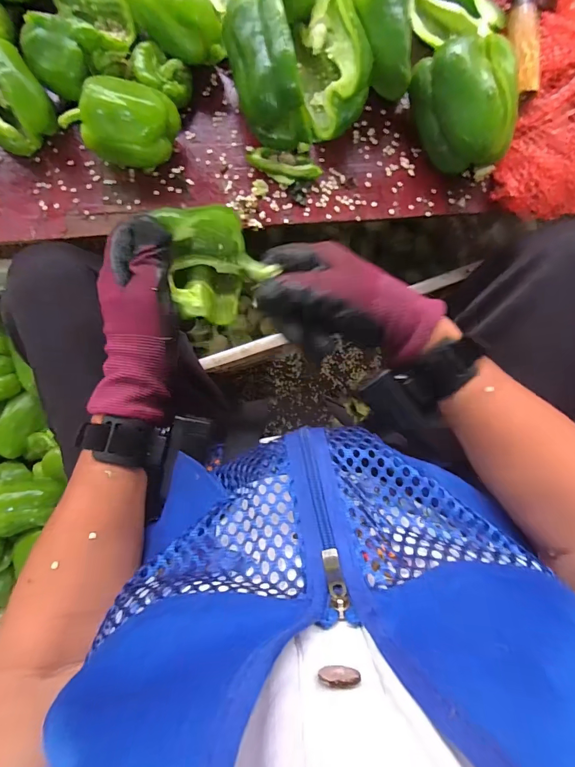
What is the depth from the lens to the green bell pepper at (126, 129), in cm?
39.3
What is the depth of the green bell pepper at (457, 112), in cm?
39.1
